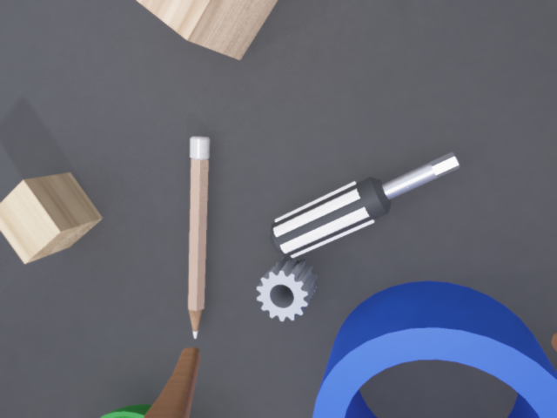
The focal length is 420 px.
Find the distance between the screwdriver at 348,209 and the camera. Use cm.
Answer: The screwdriver at 348,209 appears at a camera distance of 18.3 cm.
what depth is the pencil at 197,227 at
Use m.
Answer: From the lens, the pencil at 197,227 is about 0.217 m away.
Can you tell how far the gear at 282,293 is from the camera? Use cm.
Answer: The z-distance from the camera to the gear at 282,293 is 21.1 cm.
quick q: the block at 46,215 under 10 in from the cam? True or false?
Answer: true
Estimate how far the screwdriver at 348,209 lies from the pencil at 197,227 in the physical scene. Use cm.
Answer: Straight-line distance, the pencil at 197,227 to the screwdriver at 348,209: 8.1 cm.
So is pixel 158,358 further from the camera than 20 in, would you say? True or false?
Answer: false
